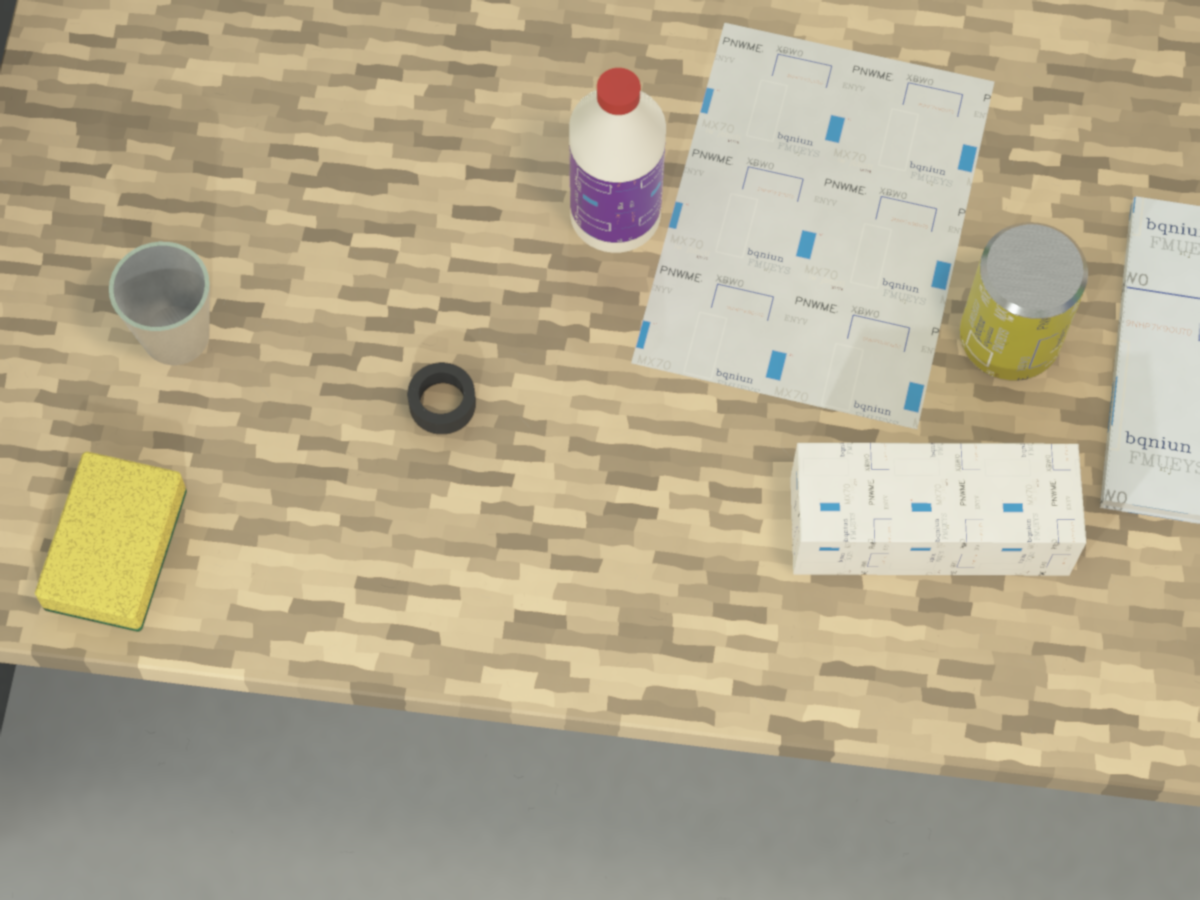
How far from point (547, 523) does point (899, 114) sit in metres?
0.42

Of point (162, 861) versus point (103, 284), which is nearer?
point (103, 284)

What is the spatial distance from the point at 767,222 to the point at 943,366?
0.17 metres

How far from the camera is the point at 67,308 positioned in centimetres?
182.0

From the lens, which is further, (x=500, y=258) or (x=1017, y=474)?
(x=500, y=258)

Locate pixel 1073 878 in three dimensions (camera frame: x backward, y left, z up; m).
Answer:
(-2.286, -0.432, -0.391)

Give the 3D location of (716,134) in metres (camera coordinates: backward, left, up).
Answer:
(-1.881, -0.087, 0.237)

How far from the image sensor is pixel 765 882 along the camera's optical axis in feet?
7.49

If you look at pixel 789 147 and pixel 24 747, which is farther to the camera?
pixel 24 747

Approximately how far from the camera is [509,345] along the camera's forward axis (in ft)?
5.94

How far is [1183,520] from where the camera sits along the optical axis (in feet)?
5.77

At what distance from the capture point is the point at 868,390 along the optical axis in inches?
70.81

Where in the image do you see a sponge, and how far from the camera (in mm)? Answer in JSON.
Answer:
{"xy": [111, 541], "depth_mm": 1715}

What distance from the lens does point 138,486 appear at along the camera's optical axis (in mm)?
1732

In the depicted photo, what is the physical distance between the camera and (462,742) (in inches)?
91.86

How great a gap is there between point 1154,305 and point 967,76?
0.23m

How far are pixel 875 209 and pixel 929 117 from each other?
9.0 centimetres

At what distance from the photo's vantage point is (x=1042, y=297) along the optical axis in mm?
1706
